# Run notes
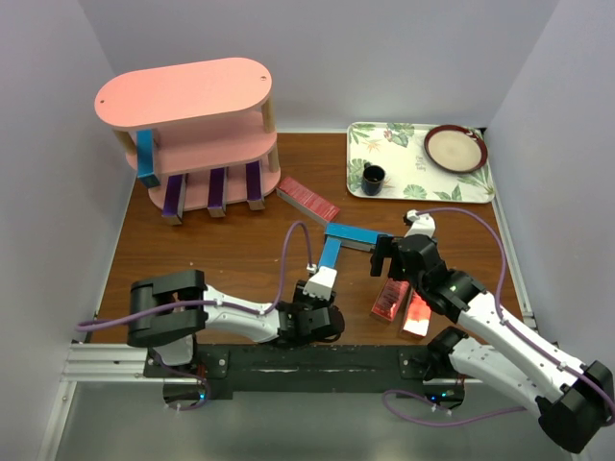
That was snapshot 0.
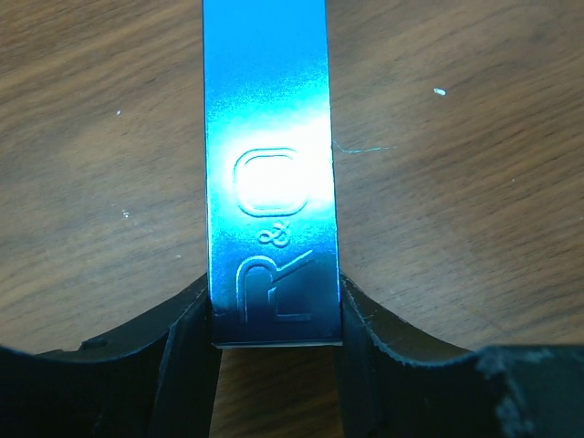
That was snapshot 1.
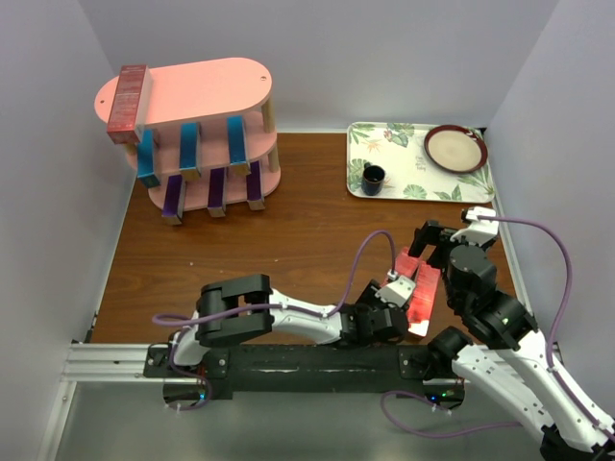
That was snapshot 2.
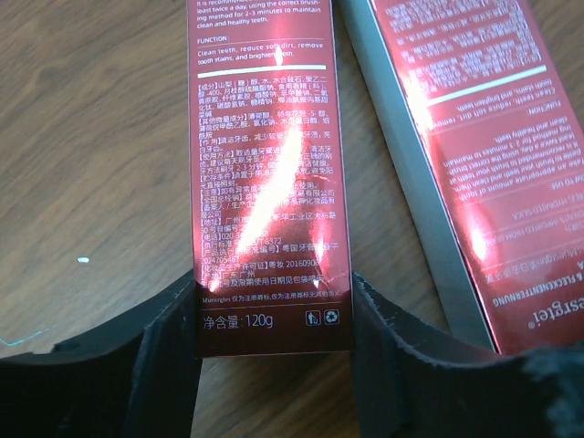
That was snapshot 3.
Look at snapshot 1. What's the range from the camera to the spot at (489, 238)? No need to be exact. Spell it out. One hundred fifty-four millimetres
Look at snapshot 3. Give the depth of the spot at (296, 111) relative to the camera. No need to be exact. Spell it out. One hundred twenty-seven millimetres
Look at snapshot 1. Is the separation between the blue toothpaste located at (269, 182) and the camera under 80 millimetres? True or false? False
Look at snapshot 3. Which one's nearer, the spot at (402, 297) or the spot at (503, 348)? The spot at (503, 348)
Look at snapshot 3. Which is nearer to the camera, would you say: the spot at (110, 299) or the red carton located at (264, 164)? The red carton located at (264, 164)
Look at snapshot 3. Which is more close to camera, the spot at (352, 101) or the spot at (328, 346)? The spot at (328, 346)
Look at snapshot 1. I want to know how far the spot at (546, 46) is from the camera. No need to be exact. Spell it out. One hundred sixty-one millimetres
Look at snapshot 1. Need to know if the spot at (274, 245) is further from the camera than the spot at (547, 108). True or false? False
